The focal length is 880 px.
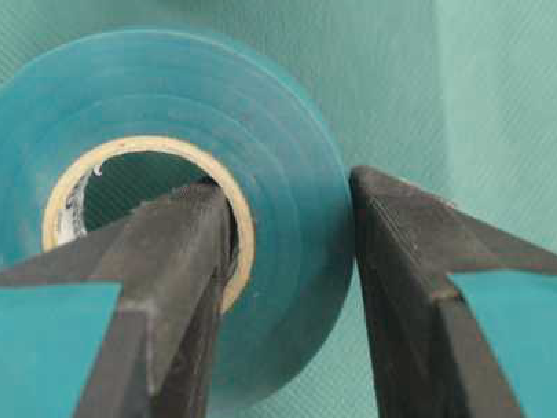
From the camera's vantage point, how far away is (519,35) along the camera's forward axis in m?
0.182

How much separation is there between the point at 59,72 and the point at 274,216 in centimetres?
4.1

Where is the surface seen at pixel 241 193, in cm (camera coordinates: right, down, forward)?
(-0.6, -0.3, 14.3)

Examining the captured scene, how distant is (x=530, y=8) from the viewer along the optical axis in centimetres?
18.2

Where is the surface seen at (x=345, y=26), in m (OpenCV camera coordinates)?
(0.014, -0.038, 0.181)

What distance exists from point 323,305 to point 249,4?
2.67 inches

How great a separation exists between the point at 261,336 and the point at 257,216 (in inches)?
0.83

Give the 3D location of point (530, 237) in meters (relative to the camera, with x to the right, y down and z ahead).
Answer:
(0.036, 0.004, 0.127)

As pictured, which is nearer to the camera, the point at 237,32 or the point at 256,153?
the point at 256,153

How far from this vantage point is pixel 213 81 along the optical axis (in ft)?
0.452

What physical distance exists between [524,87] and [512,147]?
13mm

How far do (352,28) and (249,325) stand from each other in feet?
0.225

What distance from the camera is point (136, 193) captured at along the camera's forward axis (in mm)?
179

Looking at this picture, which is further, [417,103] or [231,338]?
[417,103]

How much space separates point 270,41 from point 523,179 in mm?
61

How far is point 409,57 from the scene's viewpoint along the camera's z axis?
0.597 ft

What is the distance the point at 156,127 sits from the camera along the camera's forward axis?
0.458ft

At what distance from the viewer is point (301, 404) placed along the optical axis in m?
0.189

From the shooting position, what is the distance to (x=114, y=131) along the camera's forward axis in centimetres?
13.9

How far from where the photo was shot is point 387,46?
0.182 m

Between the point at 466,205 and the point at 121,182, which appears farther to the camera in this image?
the point at 121,182
